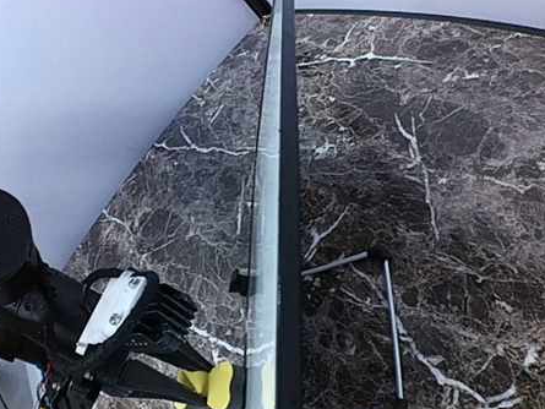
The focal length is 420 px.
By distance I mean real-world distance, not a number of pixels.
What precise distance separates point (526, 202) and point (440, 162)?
9.8 cm

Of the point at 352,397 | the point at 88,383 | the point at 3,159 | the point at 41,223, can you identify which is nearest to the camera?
the point at 88,383

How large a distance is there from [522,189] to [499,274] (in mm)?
82

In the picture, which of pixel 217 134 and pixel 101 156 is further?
pixel 101 156

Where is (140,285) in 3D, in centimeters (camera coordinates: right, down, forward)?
(-7.4, 4.5, 22.3)

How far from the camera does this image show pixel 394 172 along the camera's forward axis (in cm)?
41.2

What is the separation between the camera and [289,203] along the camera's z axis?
0.379 ft

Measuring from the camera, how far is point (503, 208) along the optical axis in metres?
0.32

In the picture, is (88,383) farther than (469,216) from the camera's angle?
No

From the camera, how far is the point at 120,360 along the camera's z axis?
0.25 m

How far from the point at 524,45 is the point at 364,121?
0.21 metres

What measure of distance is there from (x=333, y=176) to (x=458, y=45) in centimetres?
22.7

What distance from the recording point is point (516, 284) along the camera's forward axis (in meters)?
0.28

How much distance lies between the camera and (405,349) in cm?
31.1

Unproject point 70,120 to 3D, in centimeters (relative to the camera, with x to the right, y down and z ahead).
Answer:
(-37.5, -15.8, 71.0)

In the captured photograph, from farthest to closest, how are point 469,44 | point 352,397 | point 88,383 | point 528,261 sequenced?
point 469,44
point 352,397
point 528,261
point 88,383

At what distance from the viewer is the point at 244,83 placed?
693 mm

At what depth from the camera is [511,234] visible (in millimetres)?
307

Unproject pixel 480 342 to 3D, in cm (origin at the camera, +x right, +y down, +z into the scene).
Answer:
(15.7, 10.3, 27.8)

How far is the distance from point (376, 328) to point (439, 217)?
11.4cm

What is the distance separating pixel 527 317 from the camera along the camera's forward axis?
0.27m

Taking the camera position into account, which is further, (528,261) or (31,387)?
(31,387)

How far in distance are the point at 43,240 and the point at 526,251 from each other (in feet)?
2.62
